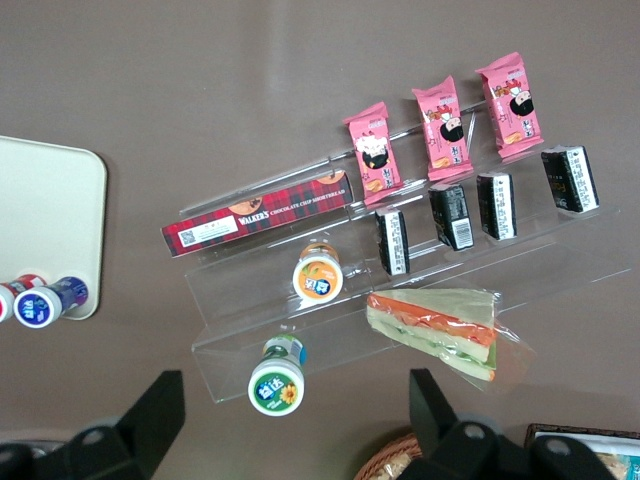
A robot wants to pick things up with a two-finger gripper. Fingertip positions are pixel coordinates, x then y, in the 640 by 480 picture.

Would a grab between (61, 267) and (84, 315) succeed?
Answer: No

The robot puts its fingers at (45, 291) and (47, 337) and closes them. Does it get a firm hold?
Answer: No

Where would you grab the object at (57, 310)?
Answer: [[37, 279], [63, 324]]

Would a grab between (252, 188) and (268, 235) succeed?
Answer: Yes

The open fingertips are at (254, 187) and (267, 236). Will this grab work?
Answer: Yes

